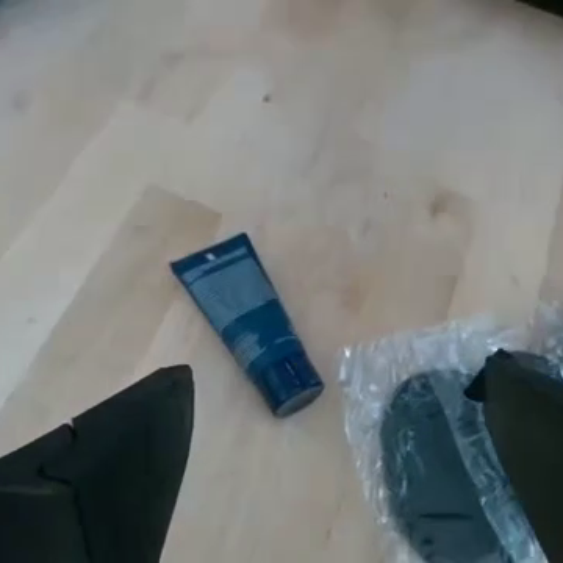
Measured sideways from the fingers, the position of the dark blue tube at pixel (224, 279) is four centimetres to the left.
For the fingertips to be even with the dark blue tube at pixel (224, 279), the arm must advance fifteen centimetres.
